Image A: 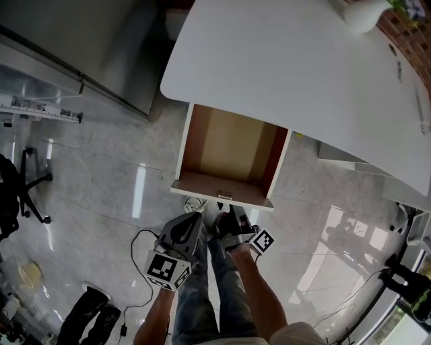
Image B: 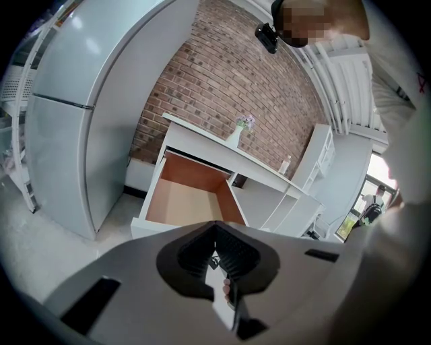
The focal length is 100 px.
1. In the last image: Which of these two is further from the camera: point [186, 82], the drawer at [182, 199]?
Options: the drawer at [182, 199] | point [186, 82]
point [186, 82]
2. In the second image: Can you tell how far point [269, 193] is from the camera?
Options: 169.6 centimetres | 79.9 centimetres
79.9 centimetres
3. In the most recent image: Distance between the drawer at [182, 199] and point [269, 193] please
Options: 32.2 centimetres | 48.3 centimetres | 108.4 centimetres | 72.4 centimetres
72.4 centimetres
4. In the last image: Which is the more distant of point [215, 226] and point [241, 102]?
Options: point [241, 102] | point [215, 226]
point [241, 102]
